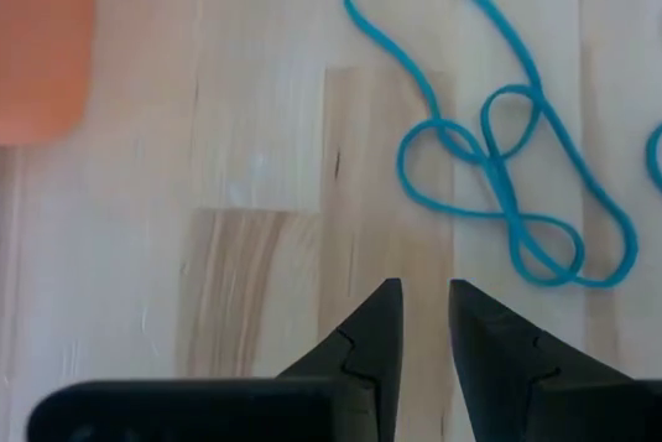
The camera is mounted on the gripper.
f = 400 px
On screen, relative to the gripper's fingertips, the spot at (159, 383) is lower.
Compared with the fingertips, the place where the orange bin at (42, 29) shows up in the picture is higher.
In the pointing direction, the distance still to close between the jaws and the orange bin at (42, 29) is 25 mm.
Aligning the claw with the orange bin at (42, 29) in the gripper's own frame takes 107 mm left and 69 mm up.
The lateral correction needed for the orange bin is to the left.
